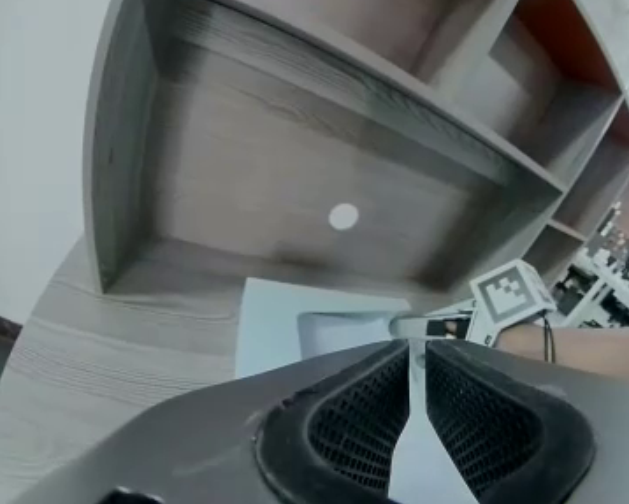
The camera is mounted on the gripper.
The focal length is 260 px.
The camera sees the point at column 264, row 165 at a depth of 14.7 inches.
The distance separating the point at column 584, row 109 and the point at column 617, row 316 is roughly 127.3 inches.
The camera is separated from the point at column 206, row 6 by 9.0 inches.
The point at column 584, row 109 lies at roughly 10.2 inches from the camera.
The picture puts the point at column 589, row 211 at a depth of 16.1 inches.
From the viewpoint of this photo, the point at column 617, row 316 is 65.3 inches away.
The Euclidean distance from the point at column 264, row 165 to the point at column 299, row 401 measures 13.5 inches.
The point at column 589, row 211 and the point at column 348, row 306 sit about 24.7 inches from each other.
